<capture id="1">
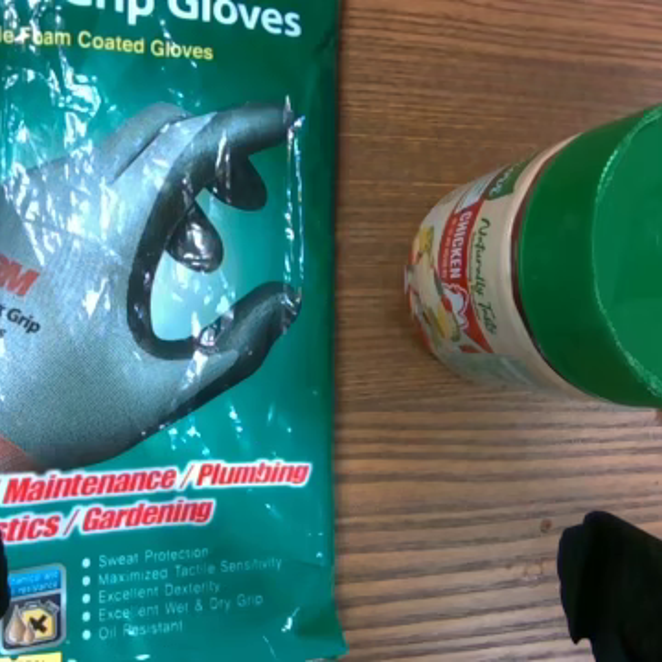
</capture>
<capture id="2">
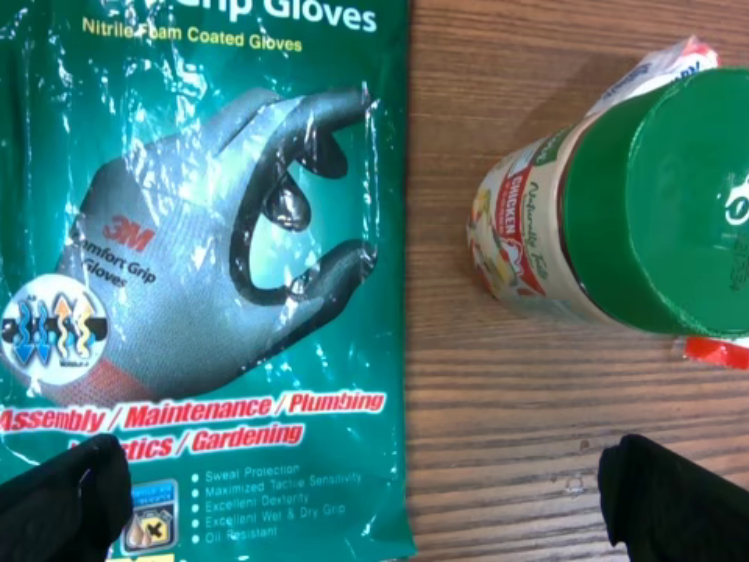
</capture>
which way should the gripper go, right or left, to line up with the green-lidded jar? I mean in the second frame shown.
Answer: right
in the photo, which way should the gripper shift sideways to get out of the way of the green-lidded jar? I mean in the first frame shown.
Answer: left
